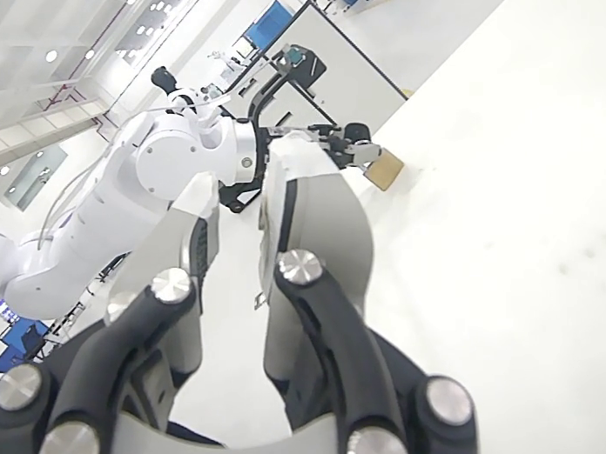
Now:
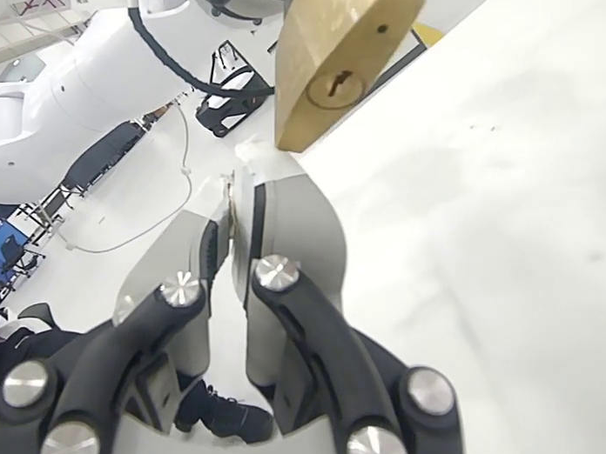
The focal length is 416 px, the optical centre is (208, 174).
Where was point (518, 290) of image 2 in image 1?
[449, 284]
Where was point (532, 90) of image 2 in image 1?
[464, 139]
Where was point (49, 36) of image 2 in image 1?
[71, 128]
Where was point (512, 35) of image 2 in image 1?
[452, 98]
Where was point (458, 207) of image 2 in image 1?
[412, 232]
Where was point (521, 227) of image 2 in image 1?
[452, 239]
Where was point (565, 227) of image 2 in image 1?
[480, 234]
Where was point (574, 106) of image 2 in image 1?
[490, 147]
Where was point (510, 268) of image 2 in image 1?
[445, 269]
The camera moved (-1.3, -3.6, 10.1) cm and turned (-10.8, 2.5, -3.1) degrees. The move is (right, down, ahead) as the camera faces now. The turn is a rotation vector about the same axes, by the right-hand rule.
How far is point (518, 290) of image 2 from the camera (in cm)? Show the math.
Same point in image 1: (449, 284)
Lens distortion: too large to triangulate
Depth ≈ 23.9 cm
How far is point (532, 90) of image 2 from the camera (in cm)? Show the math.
Same point in image 1: (464, 139)
Lens distortion: too large to triangulate
Depth ≈ 34.2 cm
